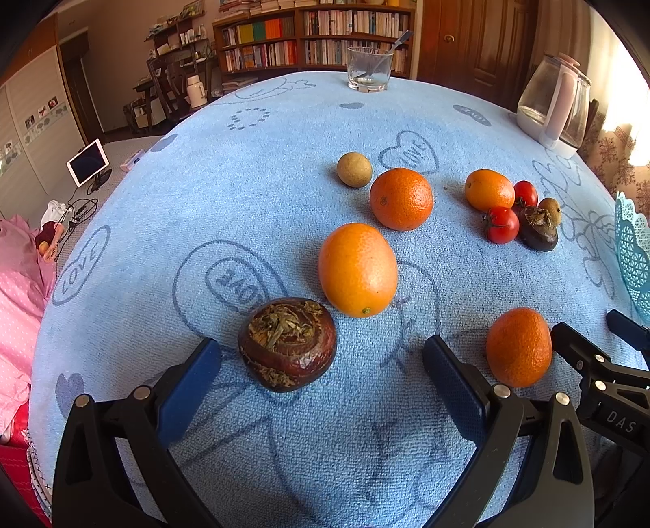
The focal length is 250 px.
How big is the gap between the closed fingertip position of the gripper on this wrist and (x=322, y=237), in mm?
56

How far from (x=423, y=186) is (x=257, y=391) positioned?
13.7 centimetres

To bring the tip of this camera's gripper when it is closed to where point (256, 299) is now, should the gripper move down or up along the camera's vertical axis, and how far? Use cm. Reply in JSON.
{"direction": "up", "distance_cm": 1.9}

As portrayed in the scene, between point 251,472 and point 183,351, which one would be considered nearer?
point 251,472

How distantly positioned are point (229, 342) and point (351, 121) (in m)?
0.25

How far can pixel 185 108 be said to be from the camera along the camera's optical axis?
4.738ft

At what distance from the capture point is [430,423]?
0.09 meters

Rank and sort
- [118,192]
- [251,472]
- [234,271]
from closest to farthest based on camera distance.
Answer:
[251,472] < [234,271] < [118,192]

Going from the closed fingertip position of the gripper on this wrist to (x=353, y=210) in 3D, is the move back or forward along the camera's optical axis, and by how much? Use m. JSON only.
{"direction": "forward", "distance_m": 0.032}

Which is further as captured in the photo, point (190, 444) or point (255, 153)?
point (255, 153)

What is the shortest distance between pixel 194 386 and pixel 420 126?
31.4 cm

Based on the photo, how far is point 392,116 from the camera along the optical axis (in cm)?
25.6

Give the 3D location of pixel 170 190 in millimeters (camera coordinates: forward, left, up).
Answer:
(177, 129, 66)

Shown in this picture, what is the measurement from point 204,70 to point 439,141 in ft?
7.59

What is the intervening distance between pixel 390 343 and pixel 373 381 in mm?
21

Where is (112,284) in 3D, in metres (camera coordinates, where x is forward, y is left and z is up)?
(0.123, 0.141, -0.011)

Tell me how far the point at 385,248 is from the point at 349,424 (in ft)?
0.26

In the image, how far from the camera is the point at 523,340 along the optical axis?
0.08 metres

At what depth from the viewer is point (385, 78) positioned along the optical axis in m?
0.32

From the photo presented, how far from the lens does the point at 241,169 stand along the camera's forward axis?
0.19m

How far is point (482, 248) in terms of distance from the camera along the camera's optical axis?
144 mm

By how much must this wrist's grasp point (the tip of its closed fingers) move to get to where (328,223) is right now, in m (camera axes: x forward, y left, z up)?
(0.025, -0.004, 0.062)

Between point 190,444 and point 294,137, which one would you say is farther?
point 294,137

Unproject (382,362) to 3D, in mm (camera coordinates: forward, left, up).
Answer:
(105, -27, -43)

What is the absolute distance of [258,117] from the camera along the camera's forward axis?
249 mm

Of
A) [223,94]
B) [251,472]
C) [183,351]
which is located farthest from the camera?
[223,94]

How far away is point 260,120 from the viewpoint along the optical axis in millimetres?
244
